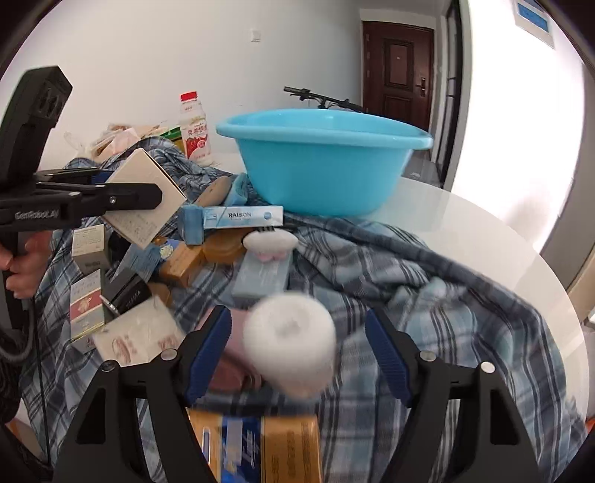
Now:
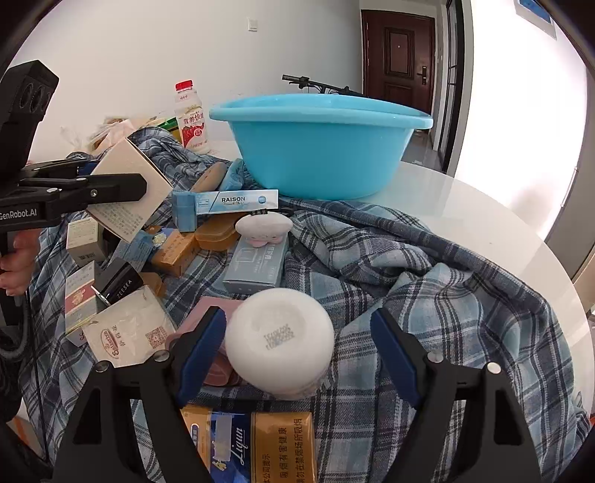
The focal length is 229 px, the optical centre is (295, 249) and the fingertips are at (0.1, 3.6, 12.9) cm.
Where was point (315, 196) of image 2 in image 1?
[317, 212]
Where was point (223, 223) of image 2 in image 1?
[229, 238]
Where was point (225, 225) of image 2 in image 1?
[231, 239]
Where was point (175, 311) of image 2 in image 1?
[183, 321]
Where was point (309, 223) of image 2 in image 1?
[313, 239]
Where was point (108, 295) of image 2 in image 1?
[118, 305]
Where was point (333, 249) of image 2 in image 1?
[336, 264]
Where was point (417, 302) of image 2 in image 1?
[414, 314]
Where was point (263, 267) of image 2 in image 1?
[269, 281]
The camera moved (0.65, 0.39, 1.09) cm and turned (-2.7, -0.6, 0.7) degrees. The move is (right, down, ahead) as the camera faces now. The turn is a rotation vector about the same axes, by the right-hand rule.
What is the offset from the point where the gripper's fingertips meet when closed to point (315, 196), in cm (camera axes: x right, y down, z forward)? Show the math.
Same point in image 1: (317, 212)
Lens distortion: small
With the camera's turn undone = (317, 212) rotated by (2.7, 0.6, -0.7) degrees = (319, 201)
Parallax in y = 201 - 196 = 5 px, too small to triangulate
Depth by eye ≈ 26.1 cm
Right of the camera = (x - centre x) * depth / focal length = (315 - 295) * 26.1 / 229 = 2.3 cm
Down from the camera = (y - centre y) * depth / focal length = (196 - 249) * 26.1 / 229 = -6.0 cm
Offset = (right, down, depth) - fingertips = (2.3, -6.0, 26.1) - (0.1, 3.6, 12.9) = (2.2, -9.6, 13.2) cm
Would closing now pinch that exact spot? no
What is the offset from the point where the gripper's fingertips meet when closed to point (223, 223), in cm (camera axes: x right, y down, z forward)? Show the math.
Same point in image 1: (229, 238)
Lens distortion: small
With the camera's turn undone = (229, 238) rotated by (2.7, 0.6, -0.7) degrees = (231, 228)
Parallax in x = 231 - 223 = 8 px, too small to triangulate
Depth by eye ≈ 22.5 cm
Right of the camera ≈ -7.4 cm
Down from the camera ≈ -2.7 cm
Offset = (right, down, depth) - fingertips = (-7.4, -2.7, 22.5) - (0.1, 3.6, 12.9) = (-7.5, -6.3, 9.6) cm
Would closing now pinch that exact spot? no
